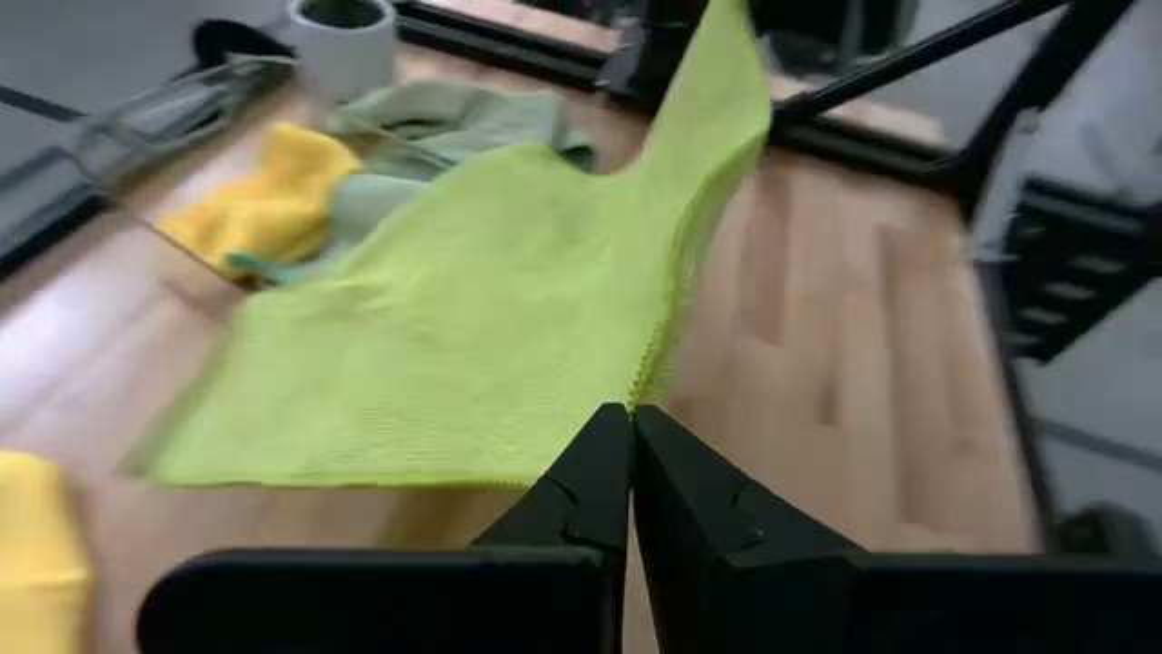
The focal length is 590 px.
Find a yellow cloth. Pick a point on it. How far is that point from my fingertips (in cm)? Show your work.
Where the fingertips would meet: at (639, 435), depth ~ 11.0 cm
Yellow cloth: at (260, 217), depth ~ 42.2 cm
Forward = object depth - fingertip depth = 42.2 - 11.0 = 31.2 cm
Right of the fingertips ~ -24.5 cm
Down from the fingertips ~ -10.2 cm
Total distance = sqrt(forward**2 + right**2 + down**2) = sqrt(31.2**2 + (-24.5)**2 + (-10.2)**2) = 41.0 cm
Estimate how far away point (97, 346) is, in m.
0.379
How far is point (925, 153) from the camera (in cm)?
67.9
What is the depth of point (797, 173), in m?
0.647
